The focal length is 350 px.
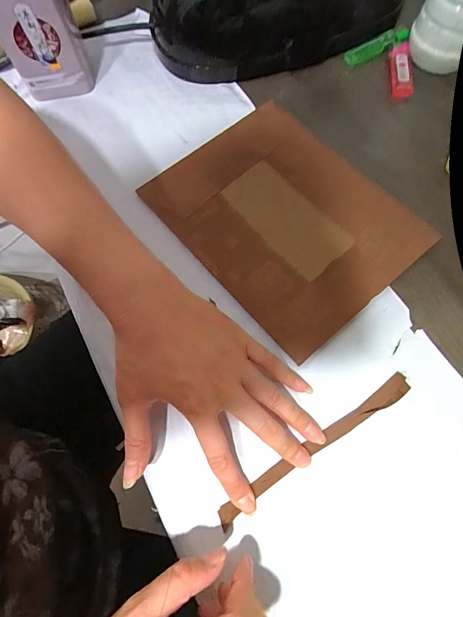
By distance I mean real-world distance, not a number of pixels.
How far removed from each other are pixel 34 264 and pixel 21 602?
0.805 m

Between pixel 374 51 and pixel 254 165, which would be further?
pixel 374 51

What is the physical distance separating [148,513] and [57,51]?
0.558 meters

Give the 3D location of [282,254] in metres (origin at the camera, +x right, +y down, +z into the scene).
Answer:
(0.047, -0.050, 0.325)

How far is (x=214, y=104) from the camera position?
0.391m

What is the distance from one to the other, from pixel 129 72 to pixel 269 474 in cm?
45.3

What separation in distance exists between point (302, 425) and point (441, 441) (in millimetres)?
108

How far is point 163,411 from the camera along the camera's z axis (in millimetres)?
282

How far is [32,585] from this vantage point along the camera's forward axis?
0.856ft

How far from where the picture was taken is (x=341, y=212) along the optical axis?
1.106ft

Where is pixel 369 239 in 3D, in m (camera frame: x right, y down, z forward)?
(0.130, -0.064, 0.328)

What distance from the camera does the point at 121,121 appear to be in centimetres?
38.3

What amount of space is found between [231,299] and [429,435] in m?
0.191

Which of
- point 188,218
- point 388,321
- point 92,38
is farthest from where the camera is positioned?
point 92,38

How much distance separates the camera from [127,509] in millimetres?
474

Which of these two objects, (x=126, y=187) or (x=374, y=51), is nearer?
(x=126, y=187)

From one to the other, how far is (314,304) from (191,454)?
0.165m

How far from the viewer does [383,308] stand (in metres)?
0.309

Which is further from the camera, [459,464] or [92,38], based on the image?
[92,38]

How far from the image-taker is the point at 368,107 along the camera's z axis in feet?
1.269

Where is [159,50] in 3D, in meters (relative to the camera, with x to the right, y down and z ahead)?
(-0.085, -0.304, 0.412)

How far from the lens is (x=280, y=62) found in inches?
15.52

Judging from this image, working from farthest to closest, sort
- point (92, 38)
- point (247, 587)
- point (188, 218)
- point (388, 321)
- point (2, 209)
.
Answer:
1. point (92, 38)
2. point (188, 218)
3. point (388, 321)
4. point (2, 209)
5. point (247, 587)
